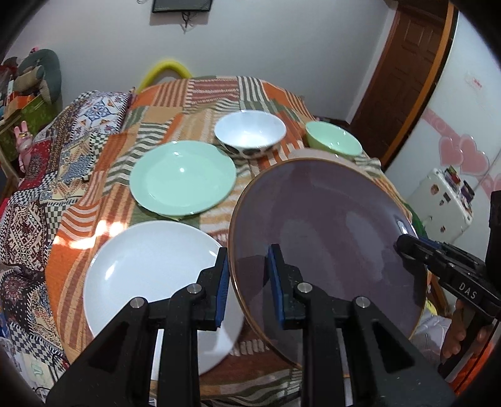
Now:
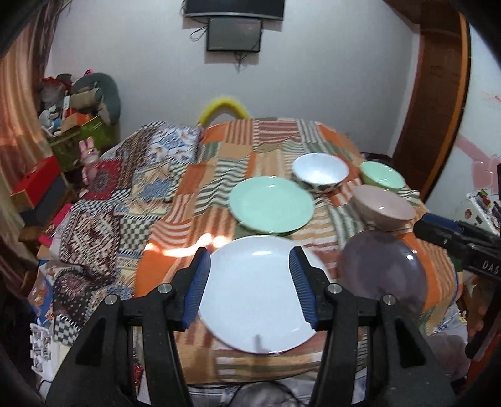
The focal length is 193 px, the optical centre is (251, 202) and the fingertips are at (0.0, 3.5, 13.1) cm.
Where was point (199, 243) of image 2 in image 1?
[96, 233]
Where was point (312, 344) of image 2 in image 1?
[219, 374]
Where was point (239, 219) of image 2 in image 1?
[137, 199]
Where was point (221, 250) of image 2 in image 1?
[110, 243]
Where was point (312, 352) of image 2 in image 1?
[222, 382]
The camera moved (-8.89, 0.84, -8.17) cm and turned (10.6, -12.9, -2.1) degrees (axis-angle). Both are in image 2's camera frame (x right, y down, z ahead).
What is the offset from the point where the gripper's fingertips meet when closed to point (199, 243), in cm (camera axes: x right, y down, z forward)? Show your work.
Match in image 1: (96, 233)
Lens distortion: too large to triangulate
Estimated depth: about 33.0 cm
Right of the camera: about -9.2 cm
Down from the camera: about 7.4 cm
Offset = (right, down, depth) - fingertips = (-9.2, 7.4, 33.0) - (0.0, 3.5, 13.1) = (-9.2, 3.9, 19.9) cm
Would closing now pinch that exact spot? no
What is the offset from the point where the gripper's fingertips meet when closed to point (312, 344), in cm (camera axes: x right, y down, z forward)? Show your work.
Match in image 1: (219, 374)
Lens distortion: too large to triangulate
Estimated depth: about 18.3 cm
Right of the camera: about 7.7 cm
Down from the camera: about 17.8 cm
Offset = (right, down, depth) - fingertips = (7.7, 17.8, 18.3) - (0.0, 3.5, 13.1) = (7.7, 14.3, 5.2) cm
Would closing now pinch that exact spot? no
